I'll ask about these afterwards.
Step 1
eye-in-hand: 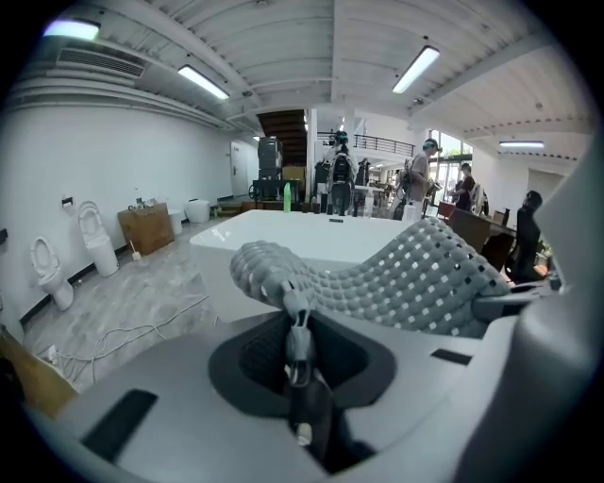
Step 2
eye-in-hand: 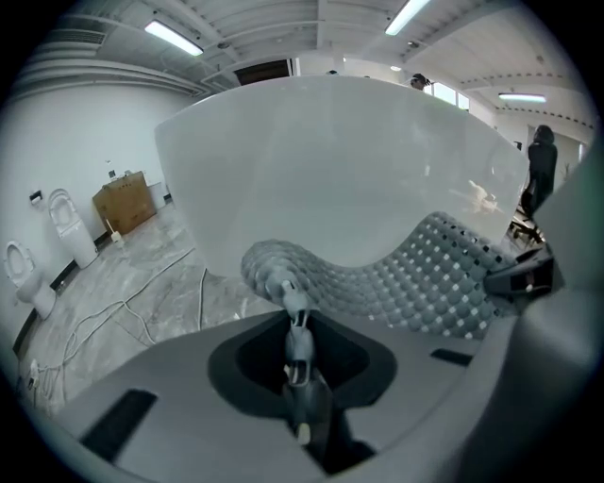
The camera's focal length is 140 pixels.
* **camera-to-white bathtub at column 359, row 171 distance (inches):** 11
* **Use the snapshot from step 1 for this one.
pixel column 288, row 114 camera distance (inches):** 116
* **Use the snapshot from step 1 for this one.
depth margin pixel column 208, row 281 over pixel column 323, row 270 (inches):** 7
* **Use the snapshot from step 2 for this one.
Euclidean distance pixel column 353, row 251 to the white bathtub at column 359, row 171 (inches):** 9
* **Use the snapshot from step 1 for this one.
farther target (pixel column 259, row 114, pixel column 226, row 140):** pixel column 226, row 140
